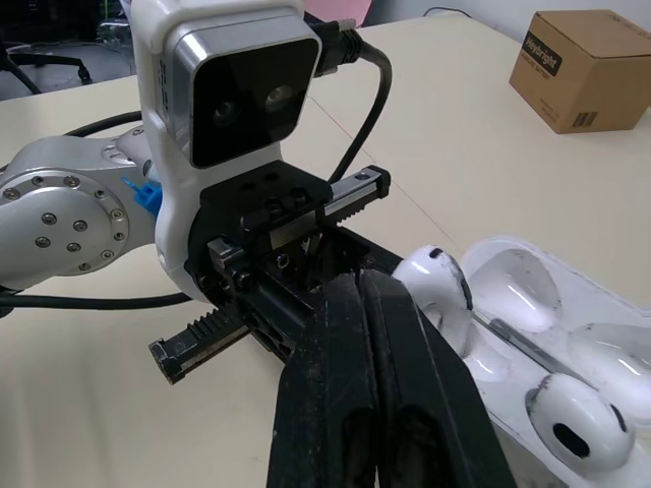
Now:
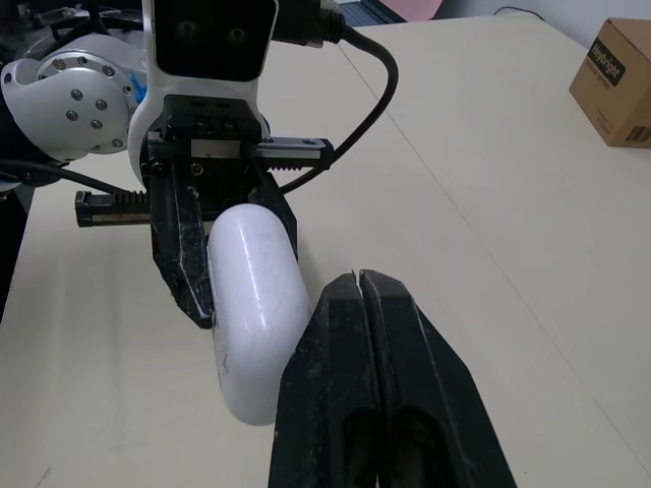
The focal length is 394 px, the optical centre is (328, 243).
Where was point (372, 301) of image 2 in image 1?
on the gripper
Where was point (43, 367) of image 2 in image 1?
out of view
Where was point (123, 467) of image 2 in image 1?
out of view
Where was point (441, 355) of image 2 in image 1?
on the gripper
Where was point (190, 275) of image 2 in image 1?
on the gripper
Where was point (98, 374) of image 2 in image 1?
out of view
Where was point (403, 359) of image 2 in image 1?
on the gripper
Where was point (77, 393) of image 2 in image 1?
out of view
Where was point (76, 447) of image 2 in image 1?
out of view
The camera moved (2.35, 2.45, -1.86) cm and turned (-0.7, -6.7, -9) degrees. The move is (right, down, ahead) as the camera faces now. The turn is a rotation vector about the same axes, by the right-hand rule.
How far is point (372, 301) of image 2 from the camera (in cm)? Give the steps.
Same point in image 1: it moves with the camera, so can't triangulate
Estimated depth ≈ 7.5 cm
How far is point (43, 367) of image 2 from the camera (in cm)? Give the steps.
Same point in image 1: out of view, so can't triangulate
Estimated depth ≈ 25.7 cm
